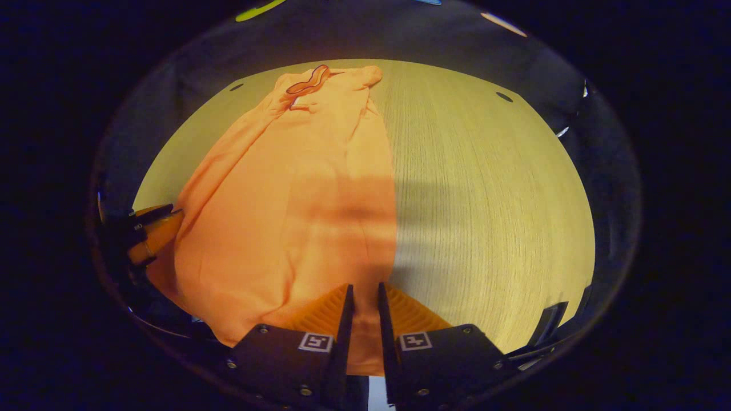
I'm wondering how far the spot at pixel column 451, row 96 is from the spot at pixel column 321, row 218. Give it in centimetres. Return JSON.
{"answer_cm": 35.0}

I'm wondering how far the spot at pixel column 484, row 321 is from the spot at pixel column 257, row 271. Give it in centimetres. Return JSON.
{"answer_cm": 21.1}

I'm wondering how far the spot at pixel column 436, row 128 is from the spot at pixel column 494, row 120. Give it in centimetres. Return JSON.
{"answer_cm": 15.7}

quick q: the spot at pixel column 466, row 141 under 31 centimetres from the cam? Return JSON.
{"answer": true}

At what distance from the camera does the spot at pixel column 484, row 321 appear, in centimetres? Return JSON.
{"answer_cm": 11.2}

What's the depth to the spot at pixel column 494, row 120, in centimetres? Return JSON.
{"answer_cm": 23.6}

